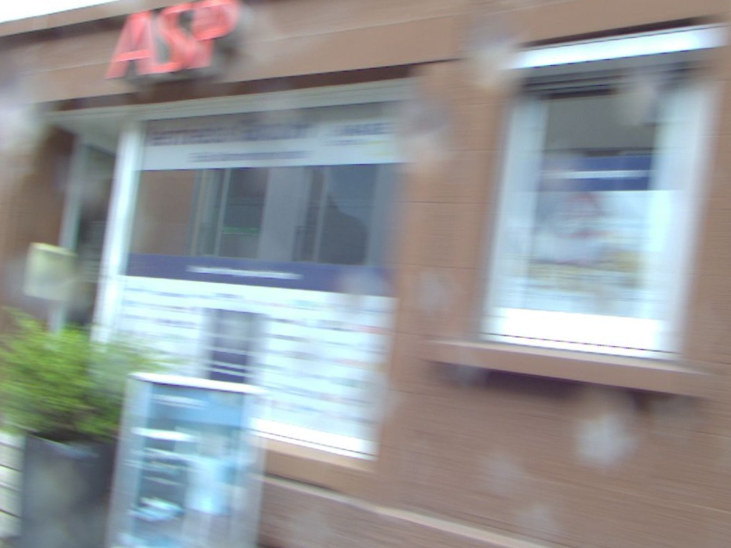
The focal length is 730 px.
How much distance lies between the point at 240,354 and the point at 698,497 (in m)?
2.81

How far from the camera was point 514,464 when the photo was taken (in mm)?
3270

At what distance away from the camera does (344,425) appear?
4.13m

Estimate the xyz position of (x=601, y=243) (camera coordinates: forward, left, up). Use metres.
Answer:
(3.49, -1.14, 0.14)

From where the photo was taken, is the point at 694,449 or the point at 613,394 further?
the point at 613,394

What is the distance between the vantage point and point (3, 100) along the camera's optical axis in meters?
6.01

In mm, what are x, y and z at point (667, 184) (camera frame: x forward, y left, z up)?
(3317, -1378, 390)

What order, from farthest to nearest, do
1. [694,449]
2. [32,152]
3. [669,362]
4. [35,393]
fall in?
[32,152]
[35,393]
[669,362]
[694,449]

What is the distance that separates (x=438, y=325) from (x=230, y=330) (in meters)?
1.61

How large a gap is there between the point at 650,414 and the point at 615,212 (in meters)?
0.97

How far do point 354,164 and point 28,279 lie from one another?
310 cm

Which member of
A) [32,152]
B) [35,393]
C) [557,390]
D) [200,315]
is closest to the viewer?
[557,390]

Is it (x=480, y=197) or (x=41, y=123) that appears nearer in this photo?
(x=480, y=197)

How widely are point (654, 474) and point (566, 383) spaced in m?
0.53

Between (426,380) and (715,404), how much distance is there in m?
1.35

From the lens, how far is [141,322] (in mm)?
5168

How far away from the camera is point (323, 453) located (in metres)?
4.14

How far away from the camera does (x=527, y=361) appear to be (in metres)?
3.28

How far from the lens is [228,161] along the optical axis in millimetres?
4978

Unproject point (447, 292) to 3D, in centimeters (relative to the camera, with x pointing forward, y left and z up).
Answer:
(364, -41, -9)

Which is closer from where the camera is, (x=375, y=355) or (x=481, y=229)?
(x=481, y=229)

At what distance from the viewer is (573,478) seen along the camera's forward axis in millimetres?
3098

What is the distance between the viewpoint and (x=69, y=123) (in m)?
6.01
